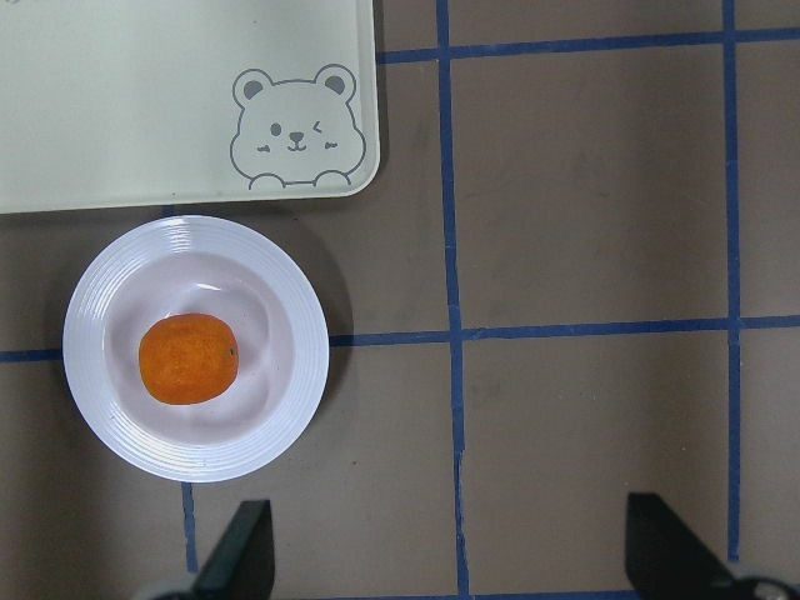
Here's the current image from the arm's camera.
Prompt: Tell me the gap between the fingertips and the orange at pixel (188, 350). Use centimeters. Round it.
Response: That's about 33 cm.

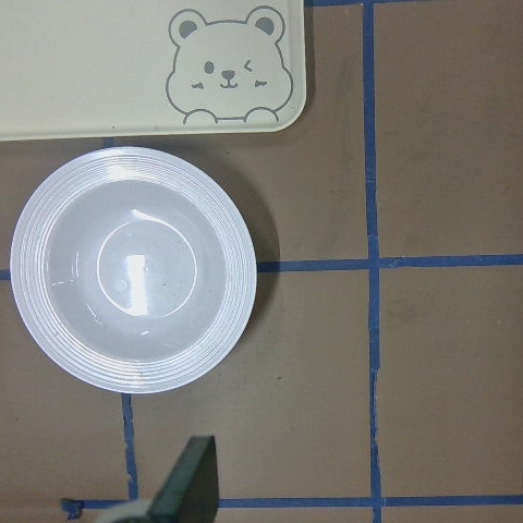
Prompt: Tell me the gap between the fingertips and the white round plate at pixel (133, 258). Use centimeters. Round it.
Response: That's about 38 cm.

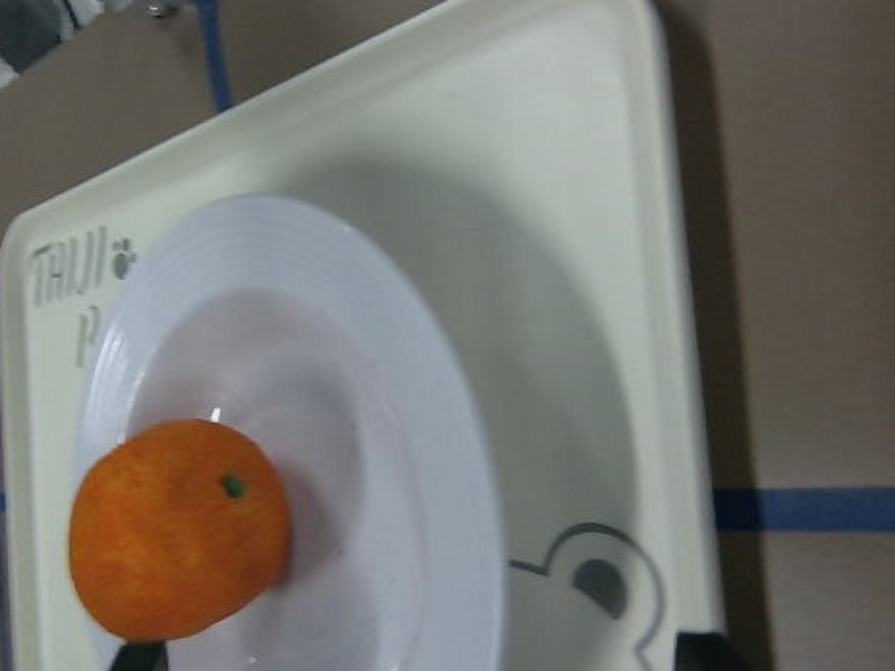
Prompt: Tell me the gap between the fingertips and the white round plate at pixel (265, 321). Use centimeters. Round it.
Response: That's about 15 cm.

